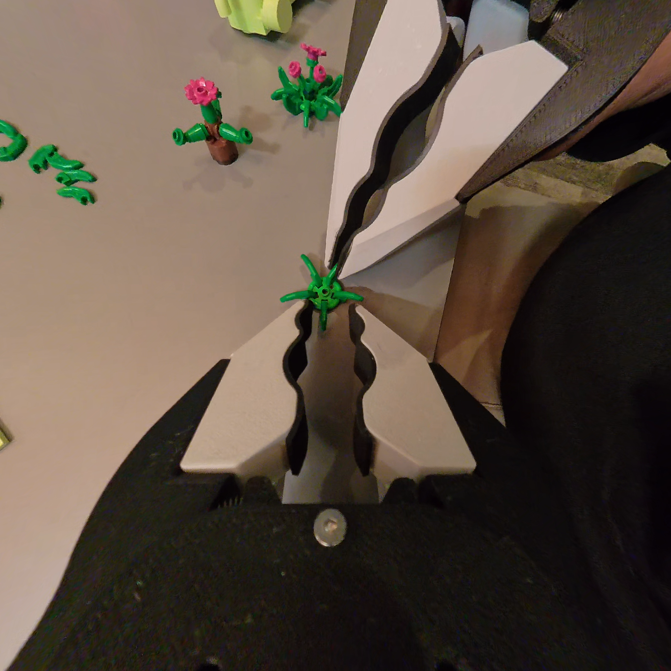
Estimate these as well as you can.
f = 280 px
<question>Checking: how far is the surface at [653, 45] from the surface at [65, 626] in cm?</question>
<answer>Looks like 17 centimetres.</answer>
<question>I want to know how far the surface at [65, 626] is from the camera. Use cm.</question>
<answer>Around 4 centimetres.</answer>
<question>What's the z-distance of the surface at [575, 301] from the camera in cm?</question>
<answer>14 centimetres, roughly.</answer>
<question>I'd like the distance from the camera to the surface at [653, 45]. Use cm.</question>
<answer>Roughly 7 centimetres.</answer>
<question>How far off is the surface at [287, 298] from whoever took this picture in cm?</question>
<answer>Somewhere near 15 centimetres.</answer>
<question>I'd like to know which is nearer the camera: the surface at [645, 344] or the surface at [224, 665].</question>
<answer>Pretty sure it's the surface at [224, 665].</answer>
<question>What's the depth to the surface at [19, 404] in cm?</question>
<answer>Around 13 centimetres.</answer>
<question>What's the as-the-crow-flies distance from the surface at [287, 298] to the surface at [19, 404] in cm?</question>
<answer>They're about 14 centimetres apart.</answer>
